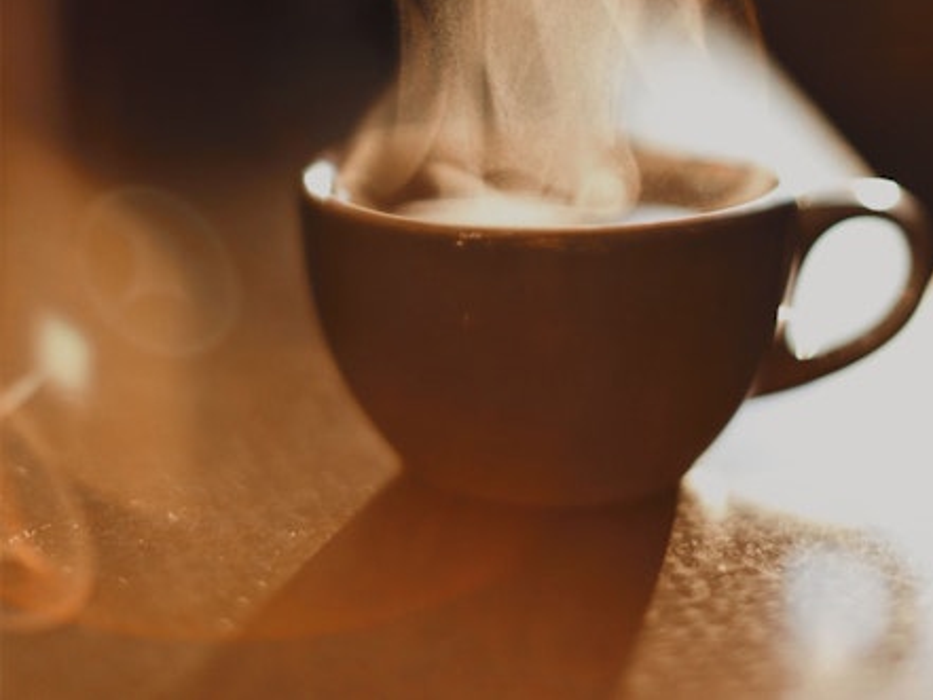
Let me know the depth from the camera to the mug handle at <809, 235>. The camera is 43.8 cm from the mug handle at <809, 235>.
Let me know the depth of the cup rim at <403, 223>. The camera is 40.3 cm from the cup rim at <403, 223>.
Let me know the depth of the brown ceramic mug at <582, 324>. The camera is 39.8 cm from the brown ceramic mug at <582, 324>.
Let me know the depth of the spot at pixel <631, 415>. The camera is 40.4 cm from the spot at pixel <631, 415>.
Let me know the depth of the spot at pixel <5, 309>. The camera is 53.0 cm from the spot at pixel <5, 309>.
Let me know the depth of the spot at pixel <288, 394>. The camera is 47.9 cm from the spot at pixel <288, 394>.
